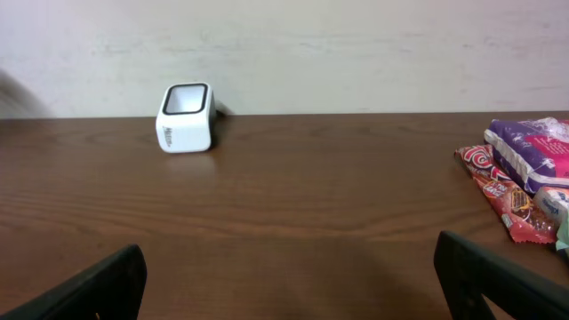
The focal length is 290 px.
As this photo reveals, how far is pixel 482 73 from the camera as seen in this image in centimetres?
53.9

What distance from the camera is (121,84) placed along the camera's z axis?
61.4 cm

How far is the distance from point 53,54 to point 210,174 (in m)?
0.467

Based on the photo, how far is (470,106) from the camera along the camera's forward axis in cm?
57.2

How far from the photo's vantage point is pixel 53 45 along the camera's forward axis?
0.585m

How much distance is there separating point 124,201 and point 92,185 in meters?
0.079

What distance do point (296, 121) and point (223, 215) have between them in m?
0.292

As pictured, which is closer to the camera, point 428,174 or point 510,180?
point 510,180

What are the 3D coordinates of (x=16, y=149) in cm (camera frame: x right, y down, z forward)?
(-50.2, -1.7, 54.0)

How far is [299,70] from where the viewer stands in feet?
1.860

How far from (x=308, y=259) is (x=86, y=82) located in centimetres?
61.6

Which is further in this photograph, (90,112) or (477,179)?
(90,112)

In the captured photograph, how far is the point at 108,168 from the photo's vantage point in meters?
0.466

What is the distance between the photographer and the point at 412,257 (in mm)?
289

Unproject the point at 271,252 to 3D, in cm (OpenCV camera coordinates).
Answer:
(-1.1, 9.9, 30.5)

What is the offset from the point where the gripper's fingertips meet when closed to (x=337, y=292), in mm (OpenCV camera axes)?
(51, 87, 167)

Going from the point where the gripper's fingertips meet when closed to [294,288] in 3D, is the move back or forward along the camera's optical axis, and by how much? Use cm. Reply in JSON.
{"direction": "forward", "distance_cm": 17.2}

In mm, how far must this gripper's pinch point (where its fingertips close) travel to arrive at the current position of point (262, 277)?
201

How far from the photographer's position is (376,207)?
13.98 inches

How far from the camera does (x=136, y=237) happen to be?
331 millimetres

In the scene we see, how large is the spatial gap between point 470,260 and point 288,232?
0.261 metres

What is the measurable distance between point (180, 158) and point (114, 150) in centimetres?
13.8

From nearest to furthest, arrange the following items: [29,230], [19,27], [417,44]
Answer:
[29,230] < [417,44] < [19,27]

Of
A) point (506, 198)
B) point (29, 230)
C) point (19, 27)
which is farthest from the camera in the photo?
point (19, 27)

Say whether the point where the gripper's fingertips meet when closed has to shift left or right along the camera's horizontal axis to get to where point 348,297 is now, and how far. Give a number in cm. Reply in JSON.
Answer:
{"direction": "right", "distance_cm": 5.9}

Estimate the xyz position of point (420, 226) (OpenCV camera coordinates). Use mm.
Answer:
(157, 77, 325)

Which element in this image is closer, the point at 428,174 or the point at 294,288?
the point at 294,288
